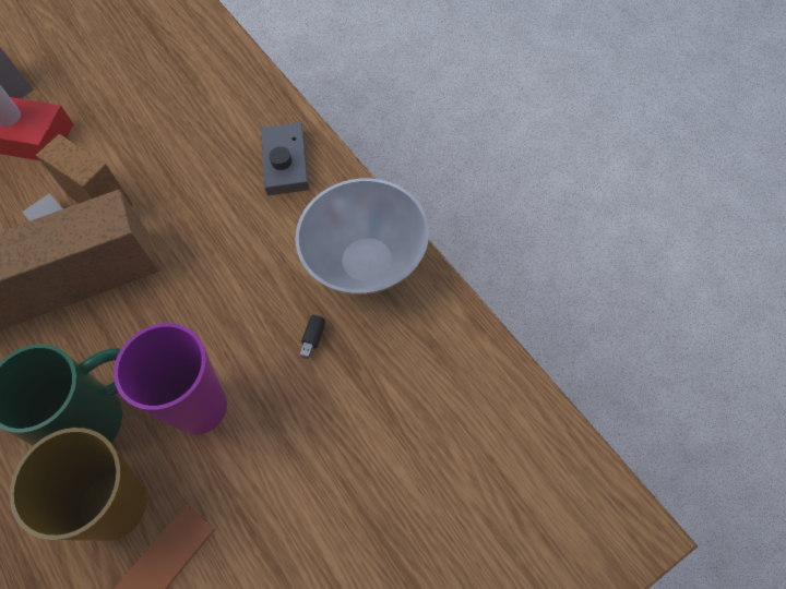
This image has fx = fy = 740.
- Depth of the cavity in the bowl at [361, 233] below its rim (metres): 0.05
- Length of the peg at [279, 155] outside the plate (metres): 0.01
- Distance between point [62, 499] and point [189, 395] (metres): 0.15
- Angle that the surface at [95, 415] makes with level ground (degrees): 90
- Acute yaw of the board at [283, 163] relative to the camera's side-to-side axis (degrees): 83
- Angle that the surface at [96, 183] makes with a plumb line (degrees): 0
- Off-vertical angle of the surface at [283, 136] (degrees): 90
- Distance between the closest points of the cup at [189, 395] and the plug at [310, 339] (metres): 0.07
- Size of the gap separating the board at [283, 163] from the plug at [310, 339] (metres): 0.14
